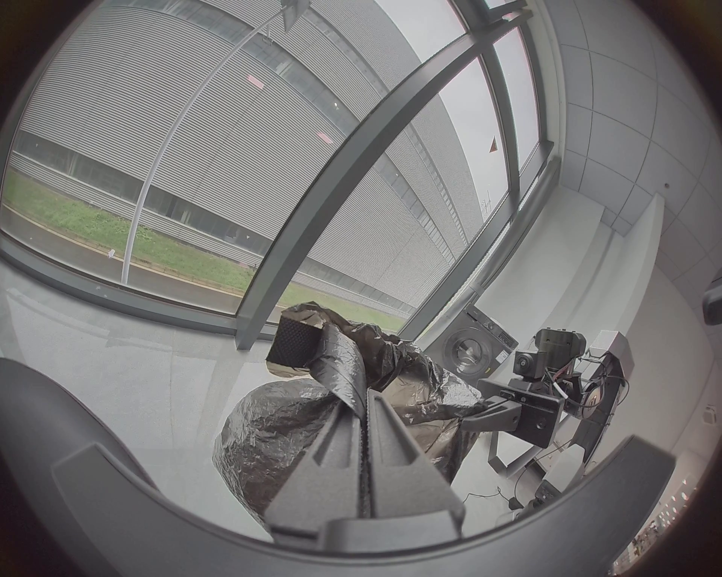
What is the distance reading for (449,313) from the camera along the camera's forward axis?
196.1cm

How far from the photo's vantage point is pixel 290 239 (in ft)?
2.168

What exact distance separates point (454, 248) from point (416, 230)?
24.66 inches

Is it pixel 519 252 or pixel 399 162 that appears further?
pixel 519 252

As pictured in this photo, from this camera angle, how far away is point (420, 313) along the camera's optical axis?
1.827 meters

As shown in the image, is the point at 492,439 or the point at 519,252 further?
the point at 519,252

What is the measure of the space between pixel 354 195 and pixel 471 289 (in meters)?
1.689

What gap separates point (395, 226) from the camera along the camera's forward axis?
1.007m

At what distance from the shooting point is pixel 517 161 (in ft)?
3.920

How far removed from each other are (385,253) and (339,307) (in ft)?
1.357

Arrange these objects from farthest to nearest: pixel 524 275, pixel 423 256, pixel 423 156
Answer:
pixel 524 275, pixel 423 256, pixel 423 156

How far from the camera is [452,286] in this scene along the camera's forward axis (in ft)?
5.634

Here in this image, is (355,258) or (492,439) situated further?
(492,439)

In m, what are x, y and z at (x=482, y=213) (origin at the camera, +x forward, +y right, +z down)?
(1.496, 1.062, -0.670)

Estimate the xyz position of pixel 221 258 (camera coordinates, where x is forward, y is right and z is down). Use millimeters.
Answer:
(631, -533, -116)

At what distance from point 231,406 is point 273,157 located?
0.849 m

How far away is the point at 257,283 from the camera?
728 mm

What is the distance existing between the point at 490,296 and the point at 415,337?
0.979 meters

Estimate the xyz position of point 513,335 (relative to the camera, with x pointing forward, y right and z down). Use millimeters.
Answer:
(1711, 1586, 486)

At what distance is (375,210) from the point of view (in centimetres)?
87.1

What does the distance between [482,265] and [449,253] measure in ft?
2.093

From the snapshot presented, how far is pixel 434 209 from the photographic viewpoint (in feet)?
3.606

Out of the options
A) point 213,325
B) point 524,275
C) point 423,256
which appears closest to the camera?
point 213,325
